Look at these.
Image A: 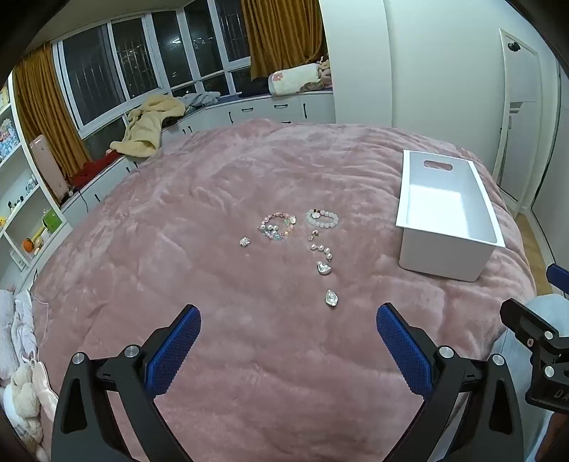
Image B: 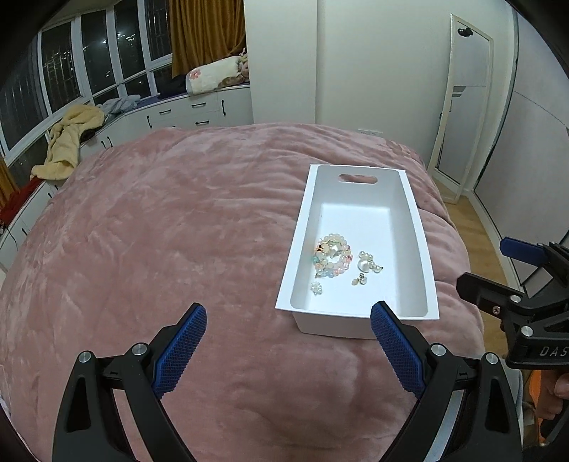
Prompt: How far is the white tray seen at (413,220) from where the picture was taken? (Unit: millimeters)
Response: about 276 millimetres

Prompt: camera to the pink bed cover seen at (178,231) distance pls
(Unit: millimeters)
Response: about 425 millimetres

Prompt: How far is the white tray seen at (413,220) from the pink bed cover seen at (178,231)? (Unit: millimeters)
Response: about 439 millimetres

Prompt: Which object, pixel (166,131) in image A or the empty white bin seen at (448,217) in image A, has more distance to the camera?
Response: pixel (166,131) in image A

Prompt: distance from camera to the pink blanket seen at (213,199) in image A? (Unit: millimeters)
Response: about 544 millimetres

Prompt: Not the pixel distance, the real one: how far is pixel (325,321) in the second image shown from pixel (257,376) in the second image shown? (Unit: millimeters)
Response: about 128 millimetres

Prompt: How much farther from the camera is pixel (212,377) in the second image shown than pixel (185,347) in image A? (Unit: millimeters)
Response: 174 millimetres

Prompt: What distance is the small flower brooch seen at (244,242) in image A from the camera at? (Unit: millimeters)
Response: about 442 millimetres

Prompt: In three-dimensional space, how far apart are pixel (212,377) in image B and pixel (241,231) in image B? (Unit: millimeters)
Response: about 269 millimetres

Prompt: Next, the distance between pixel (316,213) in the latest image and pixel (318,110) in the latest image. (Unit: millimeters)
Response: about 1109 millimetres

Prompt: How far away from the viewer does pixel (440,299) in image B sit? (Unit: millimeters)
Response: about 273 millimetres

